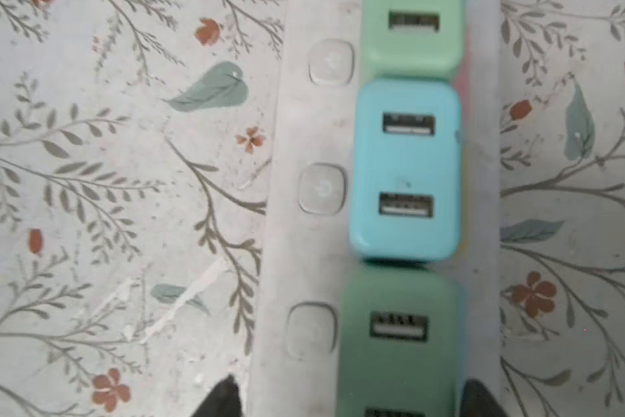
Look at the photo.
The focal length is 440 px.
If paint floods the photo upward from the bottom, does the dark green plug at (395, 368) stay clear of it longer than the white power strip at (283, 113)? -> No.
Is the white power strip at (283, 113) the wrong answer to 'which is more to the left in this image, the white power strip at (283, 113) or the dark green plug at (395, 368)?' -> No.
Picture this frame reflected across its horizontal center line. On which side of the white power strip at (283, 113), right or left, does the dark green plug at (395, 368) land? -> Right.
